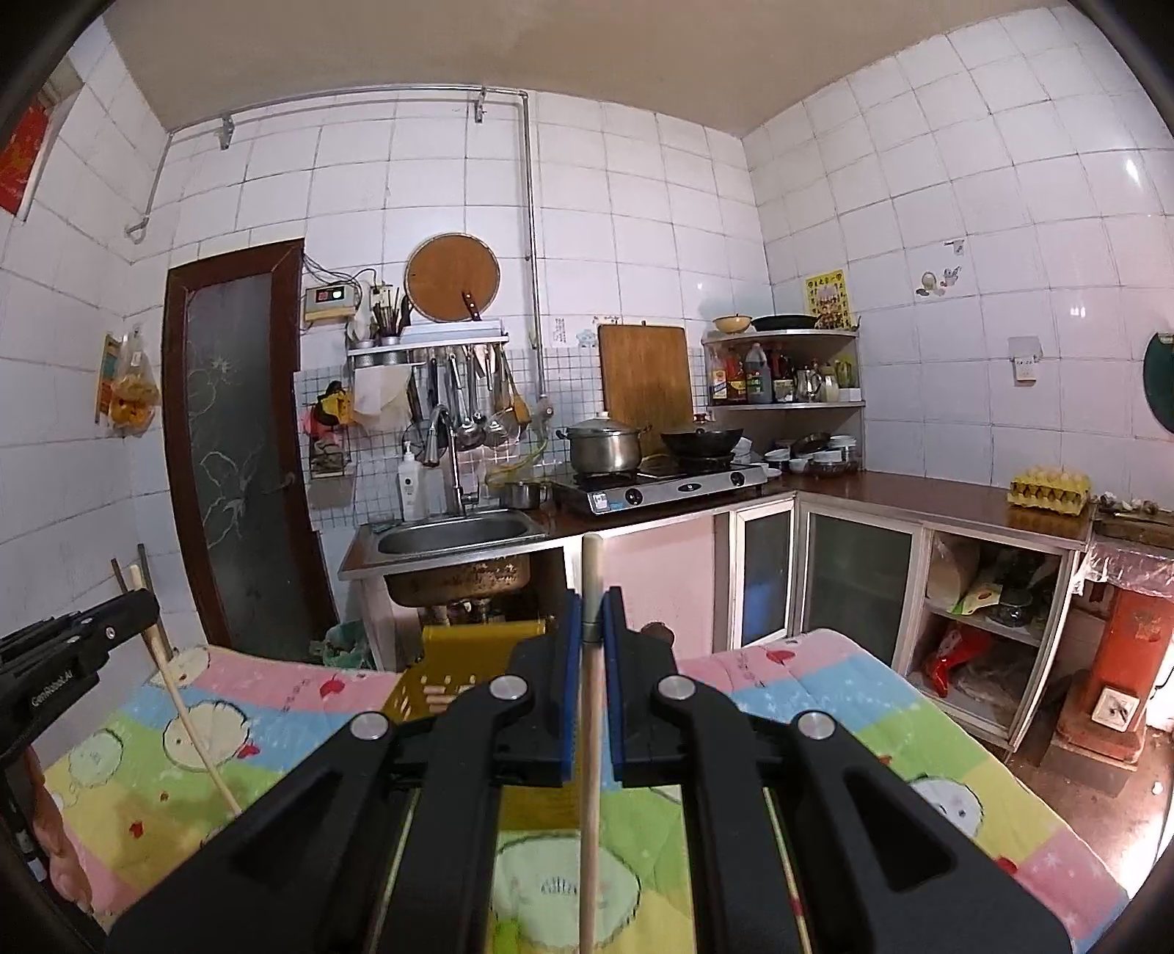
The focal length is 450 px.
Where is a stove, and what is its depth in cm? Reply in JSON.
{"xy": [654, 485], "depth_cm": 142.7}
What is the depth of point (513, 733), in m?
0.068
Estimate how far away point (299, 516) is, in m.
1.457
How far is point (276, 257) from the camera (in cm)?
129.3
